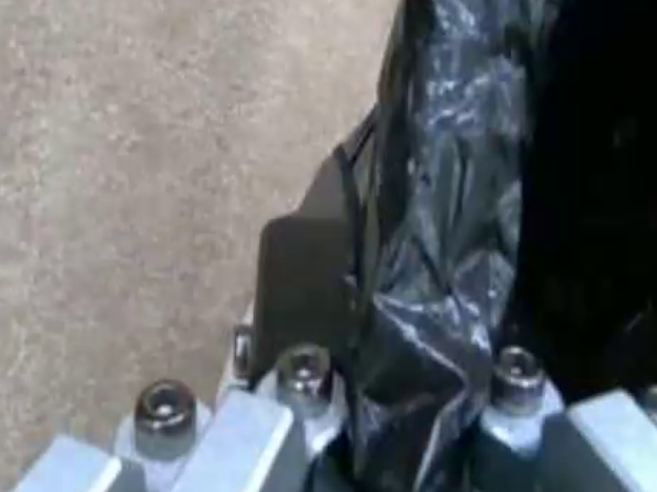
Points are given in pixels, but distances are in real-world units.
[INFO] measured distance the spot at (325, 123) to the spot at (231, 259): 3 inches.
[INFO] the spot at (9, 405) depth from viewpoint: 11 inches.
[INFO] the spot at (12, 389) distance from lens: 12 inches.
[INFO] the spot at (231, 259) depth (from camera): 13 inches.
